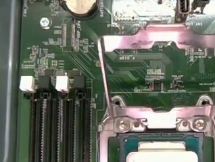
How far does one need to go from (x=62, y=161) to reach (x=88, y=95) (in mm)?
43

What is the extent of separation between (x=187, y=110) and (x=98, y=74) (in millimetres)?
60

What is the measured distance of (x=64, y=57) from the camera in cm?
17.8

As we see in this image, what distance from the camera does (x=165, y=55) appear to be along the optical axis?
6.64 inches

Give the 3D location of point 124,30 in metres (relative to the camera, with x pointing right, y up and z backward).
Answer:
(0.011, 0.033, -0.173)

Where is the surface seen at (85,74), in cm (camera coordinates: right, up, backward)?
(-1.3, 0.4, -17.5)

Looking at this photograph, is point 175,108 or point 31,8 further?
point 31,8

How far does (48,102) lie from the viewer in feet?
0.568

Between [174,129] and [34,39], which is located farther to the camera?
[34,39]

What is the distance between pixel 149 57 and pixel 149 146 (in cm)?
5.5

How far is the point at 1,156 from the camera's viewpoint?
0.169 m

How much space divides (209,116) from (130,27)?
0.248 feet

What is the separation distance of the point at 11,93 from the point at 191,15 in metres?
0.124

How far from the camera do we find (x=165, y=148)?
15.9cm

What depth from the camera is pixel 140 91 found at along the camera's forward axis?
17.0 centimetres

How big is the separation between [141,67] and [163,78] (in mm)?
16

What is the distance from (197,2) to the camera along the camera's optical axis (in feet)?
0.525

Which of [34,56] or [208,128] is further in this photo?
[34,56]

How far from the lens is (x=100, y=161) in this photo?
0.169 meters

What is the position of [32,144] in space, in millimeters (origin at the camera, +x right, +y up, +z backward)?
(-45, -39, -175)

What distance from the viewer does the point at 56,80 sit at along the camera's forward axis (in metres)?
0.159
